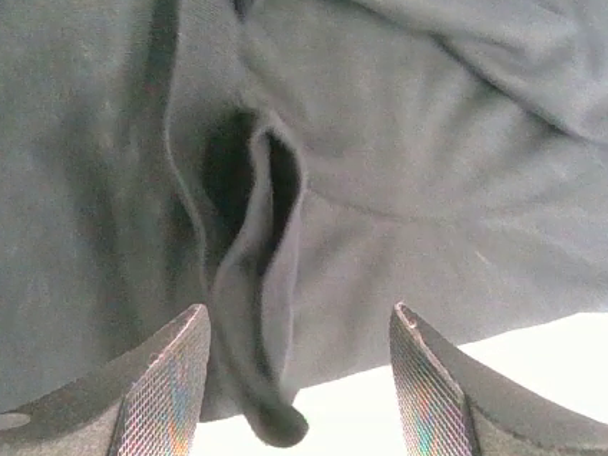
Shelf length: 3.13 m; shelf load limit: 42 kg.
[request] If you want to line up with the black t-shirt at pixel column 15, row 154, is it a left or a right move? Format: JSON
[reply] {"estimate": "left"}
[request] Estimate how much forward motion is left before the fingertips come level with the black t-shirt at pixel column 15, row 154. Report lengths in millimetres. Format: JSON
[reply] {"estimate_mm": 50}
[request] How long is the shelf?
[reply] The shelf is 3.13 m long.
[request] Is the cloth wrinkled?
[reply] Yes, it has folds.
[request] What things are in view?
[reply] A dark grey cloth on a white surface and two ridged gripper fingers are in view.
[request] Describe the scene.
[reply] A dark grey piece of fabric lies on a white surface, with a raised, folded ridge running down it. Two textured gripper fingers reach in from the bottom edge, on either side of the fold's lower end.
